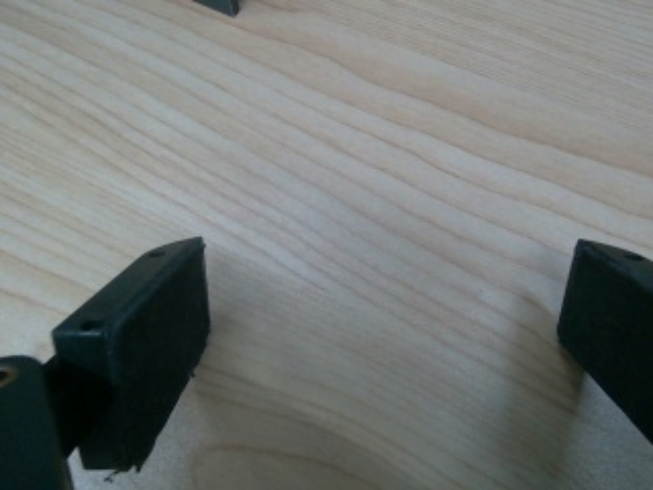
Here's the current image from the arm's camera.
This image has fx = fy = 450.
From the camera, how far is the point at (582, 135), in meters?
Roughly 0.127 m from the viewpoint.
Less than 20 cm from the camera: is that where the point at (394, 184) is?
yes
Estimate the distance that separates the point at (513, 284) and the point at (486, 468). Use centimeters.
Roughly 4.2 cm in a straight line.
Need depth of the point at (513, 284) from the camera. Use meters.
Roughly 0.107 m from the viewpoint.
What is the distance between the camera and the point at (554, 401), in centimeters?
It's 9.4 cm away.
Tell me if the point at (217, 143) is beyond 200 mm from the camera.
no
